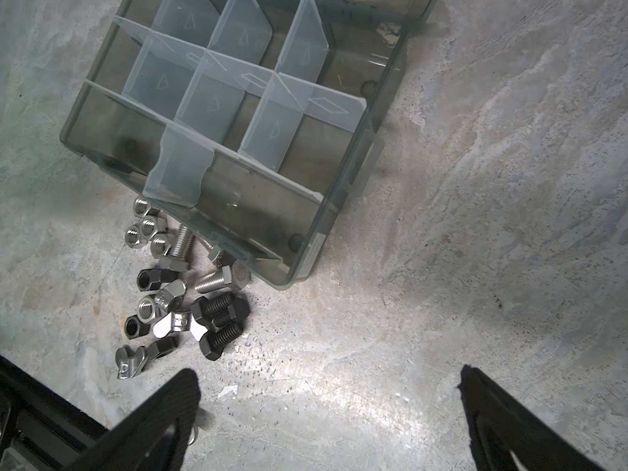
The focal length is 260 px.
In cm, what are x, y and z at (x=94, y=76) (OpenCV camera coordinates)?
(-22.6, -15.4, 28.3)

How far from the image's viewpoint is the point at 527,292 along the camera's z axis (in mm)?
174

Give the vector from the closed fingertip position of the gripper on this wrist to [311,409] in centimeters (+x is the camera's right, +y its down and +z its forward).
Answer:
(-0.5, 8.1, 11.8)

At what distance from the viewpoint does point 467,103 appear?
201 millimetres

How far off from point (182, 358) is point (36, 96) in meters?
0.43

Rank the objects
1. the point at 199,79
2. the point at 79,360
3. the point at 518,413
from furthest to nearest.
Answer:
the point at 79,360, the point at 199,79, the point at 518,413

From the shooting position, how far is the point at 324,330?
0.22 meters

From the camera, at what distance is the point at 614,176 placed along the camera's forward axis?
6.50 inches

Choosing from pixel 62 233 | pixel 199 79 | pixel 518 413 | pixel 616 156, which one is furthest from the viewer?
pixel 62 233

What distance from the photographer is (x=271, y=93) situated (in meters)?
0.20

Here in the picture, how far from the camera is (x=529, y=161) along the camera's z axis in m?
0.18

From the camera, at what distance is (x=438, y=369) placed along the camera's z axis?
18.7cm

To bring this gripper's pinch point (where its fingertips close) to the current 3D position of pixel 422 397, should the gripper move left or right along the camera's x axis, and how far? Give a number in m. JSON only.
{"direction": "right", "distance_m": 0.074}

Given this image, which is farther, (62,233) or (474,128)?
(62,233)

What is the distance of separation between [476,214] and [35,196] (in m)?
0.52

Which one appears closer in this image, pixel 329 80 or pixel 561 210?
pixel 561 210

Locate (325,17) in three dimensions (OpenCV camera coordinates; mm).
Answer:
(10, -163, 210)

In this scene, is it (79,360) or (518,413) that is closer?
(518,413)

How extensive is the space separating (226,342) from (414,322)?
15.7 centimetres

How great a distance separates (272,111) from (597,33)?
239mm

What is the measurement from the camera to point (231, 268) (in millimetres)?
226

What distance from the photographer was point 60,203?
0.35 metres

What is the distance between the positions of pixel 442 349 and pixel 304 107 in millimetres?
209

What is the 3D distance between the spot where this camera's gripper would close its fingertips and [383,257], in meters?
0.13

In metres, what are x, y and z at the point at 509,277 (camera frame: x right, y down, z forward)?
(0.136, 0.027, 0.178)

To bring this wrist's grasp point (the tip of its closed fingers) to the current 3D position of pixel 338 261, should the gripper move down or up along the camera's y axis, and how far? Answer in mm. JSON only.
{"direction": "up", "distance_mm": 29}

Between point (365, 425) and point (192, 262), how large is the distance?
0.671 ft
